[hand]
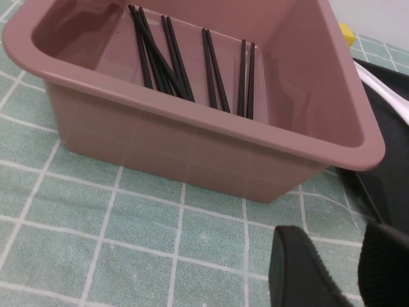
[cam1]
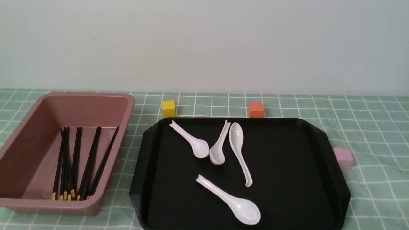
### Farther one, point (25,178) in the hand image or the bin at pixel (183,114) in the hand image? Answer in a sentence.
Comparing point (25,178) in the hand image with the bin at pixel (183,114) in the hand image, the object at greater depth is point (25,178) in the hand image.

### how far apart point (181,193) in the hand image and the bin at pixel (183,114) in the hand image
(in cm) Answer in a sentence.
distance from point (181,193) in the hand image to the bin at pixel (183,114) in the hand image is roughly 9.2cm

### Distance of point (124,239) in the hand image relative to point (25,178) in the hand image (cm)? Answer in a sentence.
distance from point (25,178) in the hand image to point (124,239) in the hand image is roughly 7.6cm

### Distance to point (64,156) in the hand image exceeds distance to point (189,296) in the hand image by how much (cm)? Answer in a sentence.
Point (64,156) in the hand image is more remote from the camera than point (189,296) in the hand image by 4.3cm.

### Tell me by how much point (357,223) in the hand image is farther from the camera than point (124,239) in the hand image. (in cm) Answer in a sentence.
Subtracting the depth of point (124,239) in the hand image from that of point (357,223) in the hand image gives 7.7cm.

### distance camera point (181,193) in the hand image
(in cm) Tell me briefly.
The depth of point (181,193) in the hand image is 27.8cm.

